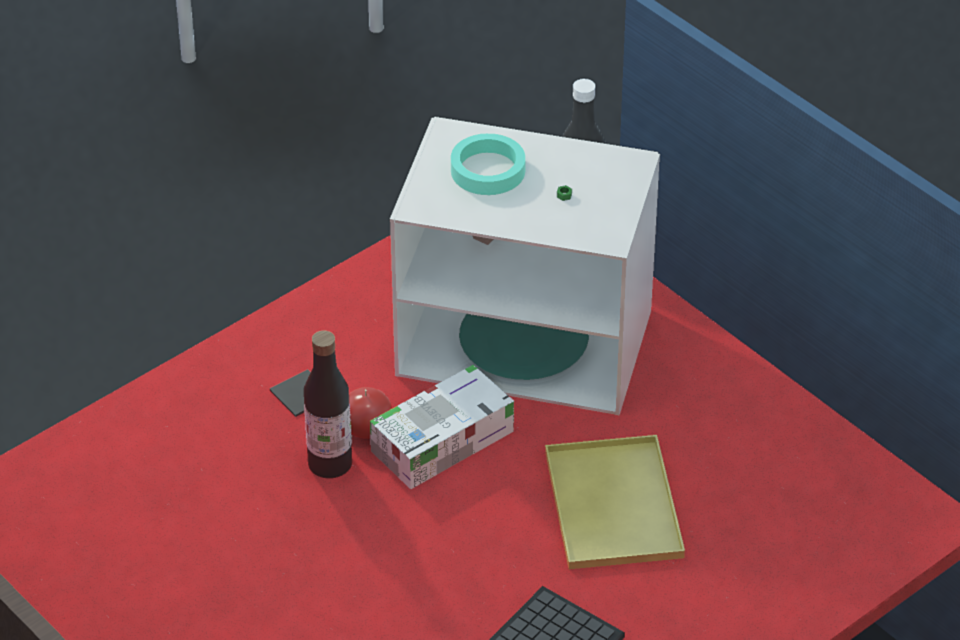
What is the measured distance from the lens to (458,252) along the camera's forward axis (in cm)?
389.1

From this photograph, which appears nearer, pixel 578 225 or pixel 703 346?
pixel 578 225

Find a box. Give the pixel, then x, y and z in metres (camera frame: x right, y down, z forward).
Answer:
(442, 426), at (-0.050, 0.142, 3.770)

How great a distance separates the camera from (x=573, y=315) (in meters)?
3.799

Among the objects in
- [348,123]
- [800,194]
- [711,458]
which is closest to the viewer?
[711,458]

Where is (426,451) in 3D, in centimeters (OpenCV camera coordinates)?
(-7.1, 17.4, 374.2)

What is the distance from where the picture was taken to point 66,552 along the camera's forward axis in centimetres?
368.7

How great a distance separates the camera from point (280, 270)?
511.3 centimetres

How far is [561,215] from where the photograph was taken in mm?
3731

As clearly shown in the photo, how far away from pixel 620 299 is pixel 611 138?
5.236ft

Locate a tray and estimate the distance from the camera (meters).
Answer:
[613, 502], 3.746 meters

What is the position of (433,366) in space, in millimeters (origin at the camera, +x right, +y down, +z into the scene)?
(-65, 65, 3932)

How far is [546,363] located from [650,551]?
366 millimetres

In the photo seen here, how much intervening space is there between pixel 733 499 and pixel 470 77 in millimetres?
1938

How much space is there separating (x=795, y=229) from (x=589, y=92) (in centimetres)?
45.6

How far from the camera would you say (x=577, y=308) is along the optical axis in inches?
149.96

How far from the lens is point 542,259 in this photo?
12.732 ft

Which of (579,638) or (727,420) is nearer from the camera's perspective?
(579,638)

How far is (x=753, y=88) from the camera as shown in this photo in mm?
4099
